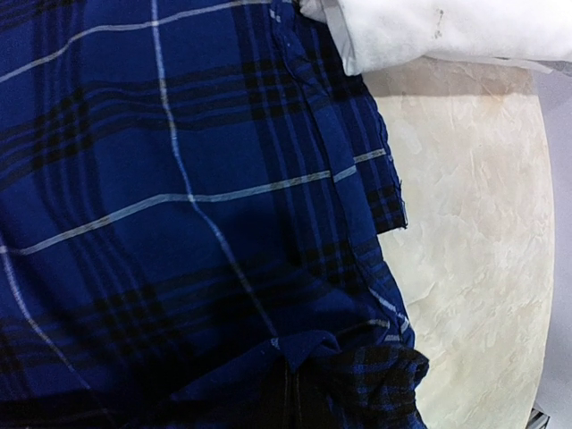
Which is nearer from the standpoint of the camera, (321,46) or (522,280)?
(321,46)

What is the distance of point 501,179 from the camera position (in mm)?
205

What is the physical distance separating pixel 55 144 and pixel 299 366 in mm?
149

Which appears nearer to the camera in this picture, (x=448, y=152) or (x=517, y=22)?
(x=517, y=22)

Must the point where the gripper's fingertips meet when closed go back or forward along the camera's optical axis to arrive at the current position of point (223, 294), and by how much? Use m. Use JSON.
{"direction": "forward", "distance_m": 0.044}

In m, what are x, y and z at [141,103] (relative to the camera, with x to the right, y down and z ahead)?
(-0.072, -0.055, 0.133)

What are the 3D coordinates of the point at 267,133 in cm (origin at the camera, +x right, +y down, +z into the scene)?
(-1.0, -4.1, 15.2)

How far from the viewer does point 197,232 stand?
12.9 centimetres

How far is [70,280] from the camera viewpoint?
4.77 inches

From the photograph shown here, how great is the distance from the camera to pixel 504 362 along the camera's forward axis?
213mm

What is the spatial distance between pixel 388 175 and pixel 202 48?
0.12m

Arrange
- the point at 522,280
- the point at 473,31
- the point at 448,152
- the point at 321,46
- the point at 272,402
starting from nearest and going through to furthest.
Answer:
the point at 272,402 → the point at 473,31 → the point at 321,46 → the point at 448,152 → the point at 522,280

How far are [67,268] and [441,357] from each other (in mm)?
245

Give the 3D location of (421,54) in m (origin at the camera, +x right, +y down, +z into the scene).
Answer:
(0.066, -0.079, 0.127)

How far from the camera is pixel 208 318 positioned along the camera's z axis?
0.448ft

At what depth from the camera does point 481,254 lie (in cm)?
19.8

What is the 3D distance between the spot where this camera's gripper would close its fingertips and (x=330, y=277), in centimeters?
7.1

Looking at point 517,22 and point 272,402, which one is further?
point 517,22

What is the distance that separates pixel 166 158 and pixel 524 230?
28.1 centimetres

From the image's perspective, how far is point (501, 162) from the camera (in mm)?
205

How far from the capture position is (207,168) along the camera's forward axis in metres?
0.14

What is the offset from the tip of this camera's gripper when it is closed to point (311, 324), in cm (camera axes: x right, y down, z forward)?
(1.1, 0.3, 5.1)

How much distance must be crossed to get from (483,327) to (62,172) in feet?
1.00

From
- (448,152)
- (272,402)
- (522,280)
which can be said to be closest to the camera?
(272,402)

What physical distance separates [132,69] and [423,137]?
0.18 meters

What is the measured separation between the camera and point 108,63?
0.422 feet

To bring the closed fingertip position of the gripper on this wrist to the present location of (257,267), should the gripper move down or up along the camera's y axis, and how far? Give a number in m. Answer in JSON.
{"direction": "up", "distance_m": 0.027}
